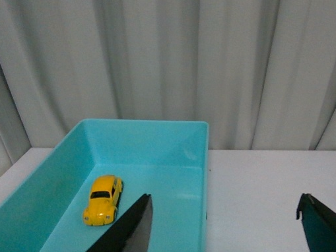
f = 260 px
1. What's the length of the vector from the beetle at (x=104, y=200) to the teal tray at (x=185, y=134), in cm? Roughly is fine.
Measured point to point, the beetle at (x=104, y=200) and the teal tray at (x=185, y=134) are 18cm apart.
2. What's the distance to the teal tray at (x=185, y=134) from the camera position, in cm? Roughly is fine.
The teal tray at (x=185, y=134) has a depth from the camera of 49cm.
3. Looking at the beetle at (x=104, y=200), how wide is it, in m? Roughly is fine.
The beetle at (x=104, y=200) measures 0.04m across.
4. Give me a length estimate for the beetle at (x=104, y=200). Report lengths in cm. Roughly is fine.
At full length, the beetle at (x=104, y=200) measures close to 9cm.
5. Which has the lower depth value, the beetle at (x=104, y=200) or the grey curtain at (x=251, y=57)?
Comparing the beetle at (x=104, y=200) with the grey curtain at (x=251, y=57), the nearer to the camera is the beetle.
